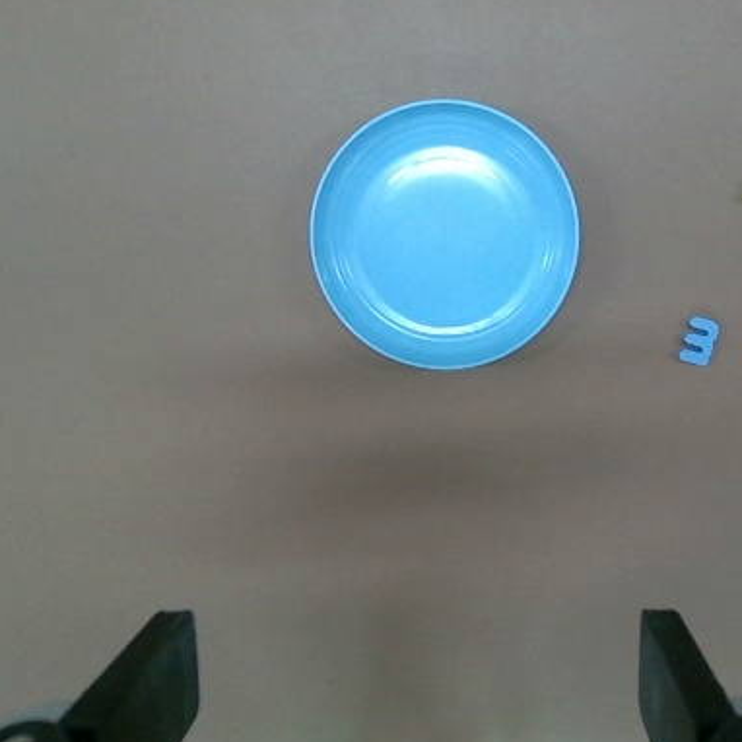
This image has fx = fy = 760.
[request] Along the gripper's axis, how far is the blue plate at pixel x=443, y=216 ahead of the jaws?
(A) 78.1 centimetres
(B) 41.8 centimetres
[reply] (B) 41.8 centimetres
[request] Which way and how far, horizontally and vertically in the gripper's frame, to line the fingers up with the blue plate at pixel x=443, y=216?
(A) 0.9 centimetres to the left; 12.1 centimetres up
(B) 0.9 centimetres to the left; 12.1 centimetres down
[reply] (A) 0.9 centimetres to the left; 12.1 centimetres up
